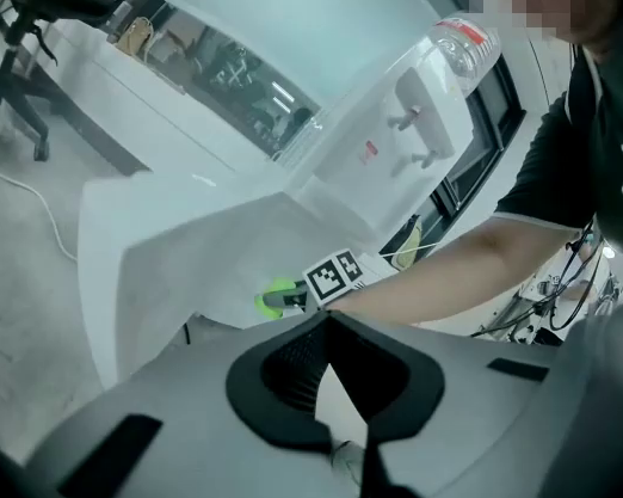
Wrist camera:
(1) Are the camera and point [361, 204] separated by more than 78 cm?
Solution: No.
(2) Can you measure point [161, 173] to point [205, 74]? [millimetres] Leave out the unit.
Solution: 590
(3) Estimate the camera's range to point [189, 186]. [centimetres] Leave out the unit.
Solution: 49.8
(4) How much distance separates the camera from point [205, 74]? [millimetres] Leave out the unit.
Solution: 559
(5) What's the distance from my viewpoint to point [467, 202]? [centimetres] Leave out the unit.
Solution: 117.7
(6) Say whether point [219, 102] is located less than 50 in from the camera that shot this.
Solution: Yes.
